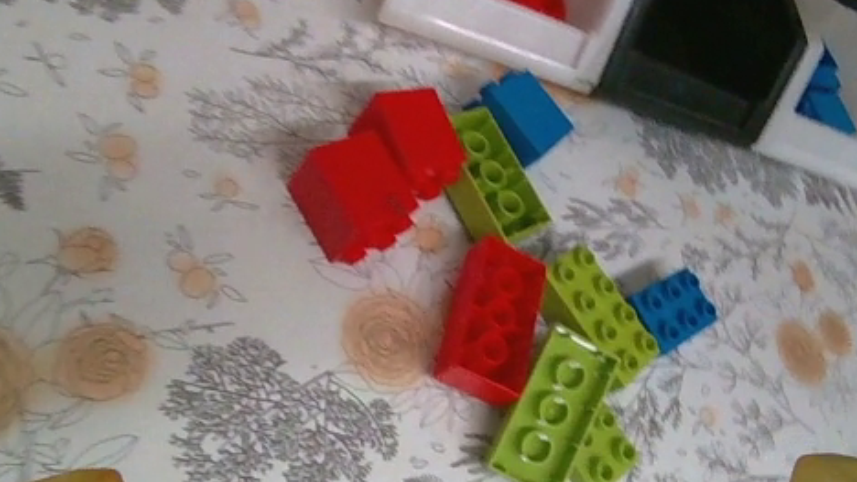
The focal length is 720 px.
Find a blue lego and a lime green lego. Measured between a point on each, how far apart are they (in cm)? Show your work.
Blue lego: pixel (676, 310), depth ≈ 34.8 cm
Lime green lego: pixel (497, 200), depth ≈ 32.1 cm
Offset across the image ≈ 10.4 cm
Depth offset = 34.8 - 32.1 = 2.7 cm
Straight-line distance = sqrt(offset across the image^2 + depth offset^2) = sqrt(10.4^2 + 2.7^2) = 10.7 cm
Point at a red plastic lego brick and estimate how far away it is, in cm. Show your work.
Location: (484, 354)
Edges: (474, 397), (513, 248)
Span in the image = sqrt((513 - 474)^2 + (397 - 248)^2) = 154 px
Real span ≈ 6.6 cm
Depth = focal length * real span / span in the image = 720 * 6.6 / 154 = 30.9 cm
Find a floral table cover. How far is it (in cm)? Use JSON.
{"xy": [114, 30], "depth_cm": 29.0}
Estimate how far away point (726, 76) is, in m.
0.444
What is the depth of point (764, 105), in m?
0.413
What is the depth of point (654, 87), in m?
0.389
